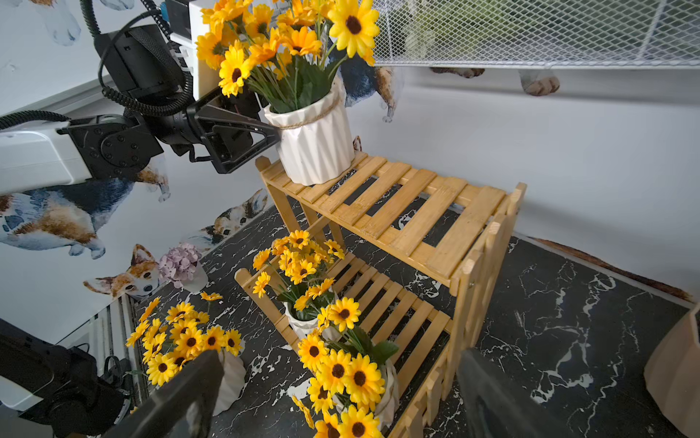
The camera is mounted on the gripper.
Alignment to the top-shelf sunflower pot @ [318, 151], two components please: lateral and vertical.

To face the top-shelf sunflower pot @ [318, 151] head-on, the hand should translate 2.5 centimeters to the left and 3.3 centimeters up.

How far must I push the gripper forward so the fingertips line up with the top-shelf sunflower pot @ [318, 151]?

Depth-wise, along the approach, the top-shelf sunflower pot @ [318, 151] lies in front of the fingers by 20.5 centimeters.

